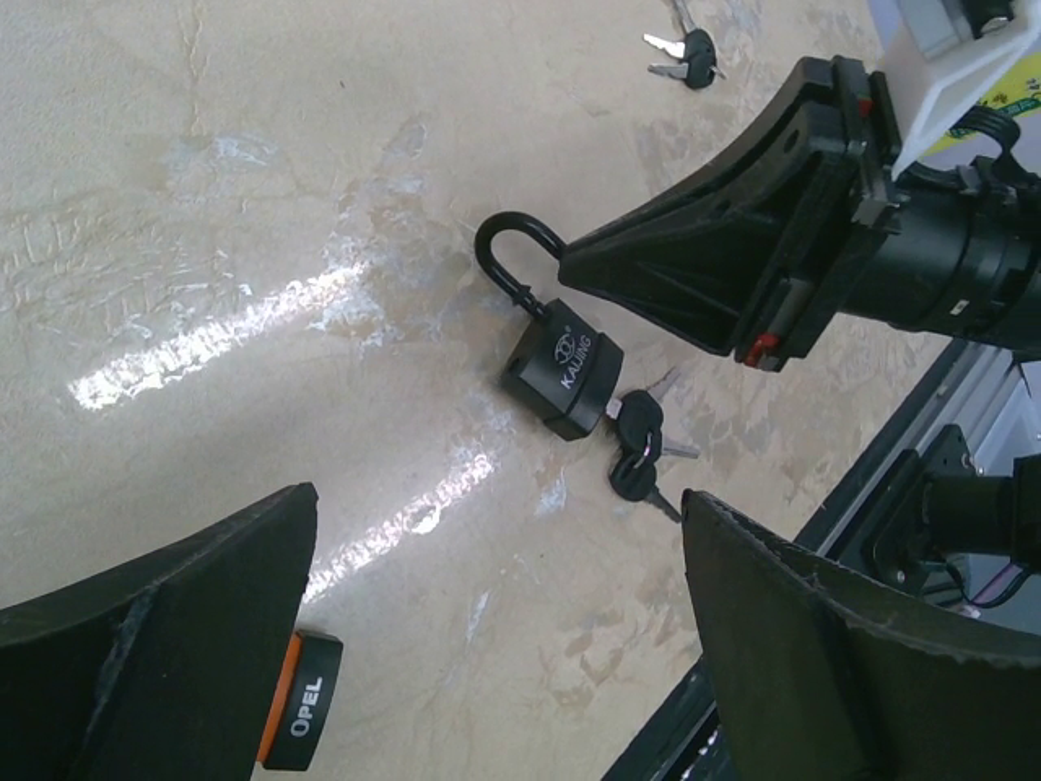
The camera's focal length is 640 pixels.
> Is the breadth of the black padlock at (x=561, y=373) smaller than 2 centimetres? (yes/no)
no
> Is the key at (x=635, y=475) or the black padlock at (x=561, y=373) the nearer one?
the black padlock
